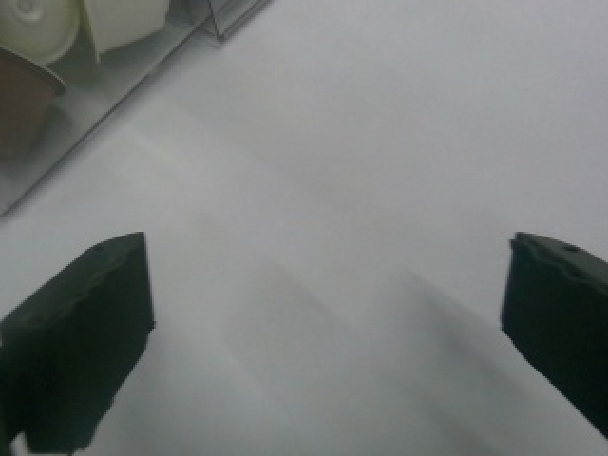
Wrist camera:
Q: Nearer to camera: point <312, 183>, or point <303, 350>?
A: Point <303, 350>.
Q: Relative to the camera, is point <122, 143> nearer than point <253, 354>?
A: No.
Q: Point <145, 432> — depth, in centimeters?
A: ~10.9cm.
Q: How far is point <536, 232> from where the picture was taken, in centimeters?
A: ~13.0cm.
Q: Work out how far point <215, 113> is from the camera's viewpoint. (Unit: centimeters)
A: ~15.3cm.
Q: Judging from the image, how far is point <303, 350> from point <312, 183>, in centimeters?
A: ~5.5cm.
